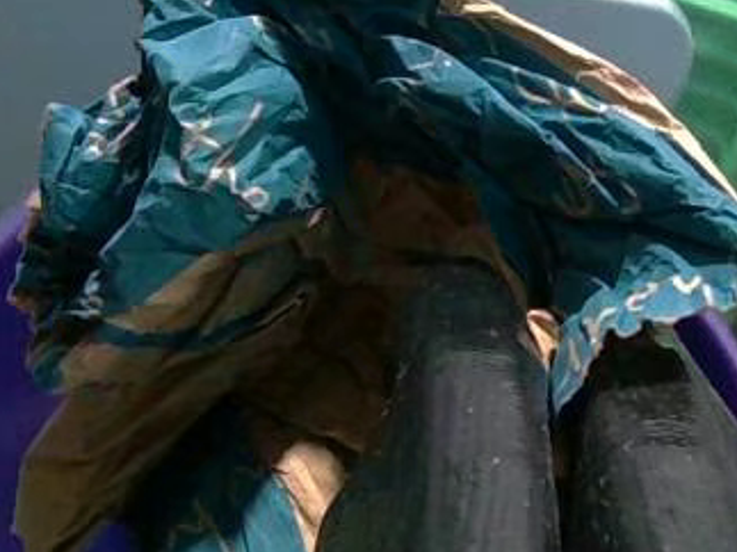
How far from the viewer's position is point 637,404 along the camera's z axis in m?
0.068

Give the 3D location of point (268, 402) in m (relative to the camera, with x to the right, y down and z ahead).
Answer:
(-0.015, 0.019, 0.140)

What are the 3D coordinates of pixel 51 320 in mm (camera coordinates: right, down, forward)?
(-40, 6, 123)

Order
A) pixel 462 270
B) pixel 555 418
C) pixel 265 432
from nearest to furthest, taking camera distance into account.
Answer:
1. pixel 555 418
2. pixel 462 270
3. pixel 265 432

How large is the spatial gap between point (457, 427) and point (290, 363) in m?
0.078

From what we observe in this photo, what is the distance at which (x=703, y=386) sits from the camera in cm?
7.1

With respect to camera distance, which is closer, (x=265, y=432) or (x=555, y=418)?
(x=555, y=418)

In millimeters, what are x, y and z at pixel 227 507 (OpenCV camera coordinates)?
(-20, 33, 136)

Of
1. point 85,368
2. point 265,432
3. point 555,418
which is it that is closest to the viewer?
point 555,418

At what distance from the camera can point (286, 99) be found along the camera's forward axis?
10.2 cm

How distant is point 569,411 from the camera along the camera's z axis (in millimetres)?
72

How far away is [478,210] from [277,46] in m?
0.030

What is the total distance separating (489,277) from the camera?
0.091 meters

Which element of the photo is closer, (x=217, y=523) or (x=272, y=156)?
(x=272, y=156)

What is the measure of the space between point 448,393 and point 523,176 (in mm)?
30

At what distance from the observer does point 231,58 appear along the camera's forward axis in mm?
102

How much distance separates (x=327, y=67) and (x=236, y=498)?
6.5 cm

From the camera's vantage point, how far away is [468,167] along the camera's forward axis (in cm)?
9.4

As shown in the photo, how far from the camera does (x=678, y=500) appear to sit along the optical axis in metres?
0.061

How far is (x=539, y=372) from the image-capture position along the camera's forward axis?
7.2 cm

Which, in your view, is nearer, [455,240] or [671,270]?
[671,270]
